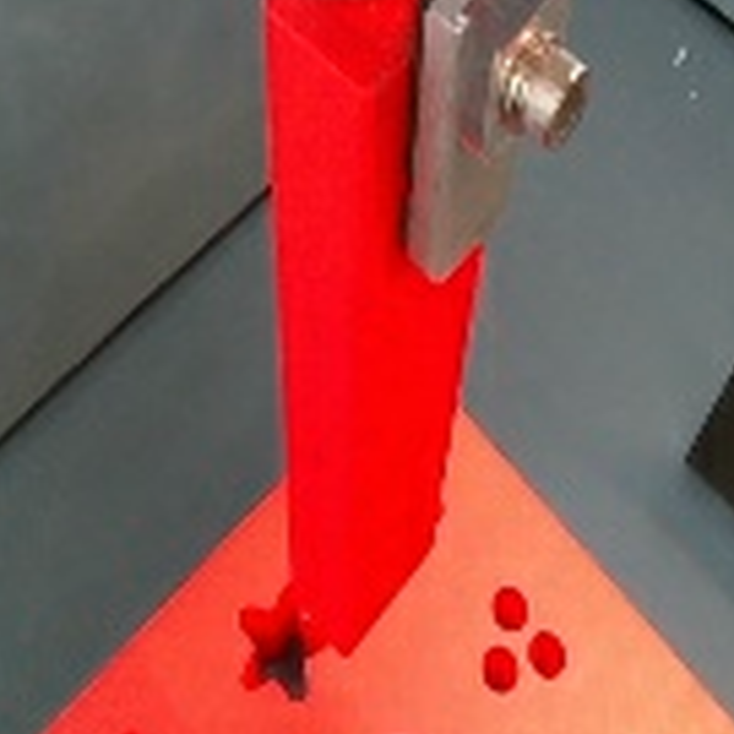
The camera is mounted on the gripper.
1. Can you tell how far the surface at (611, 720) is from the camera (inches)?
13.3 in, roughly.
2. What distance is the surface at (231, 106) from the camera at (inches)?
That's 18.5 in.
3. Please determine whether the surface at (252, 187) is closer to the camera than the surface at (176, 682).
nope
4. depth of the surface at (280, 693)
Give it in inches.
Close to 13.2 in.
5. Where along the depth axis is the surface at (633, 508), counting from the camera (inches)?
Its depth is about 16.9 in.
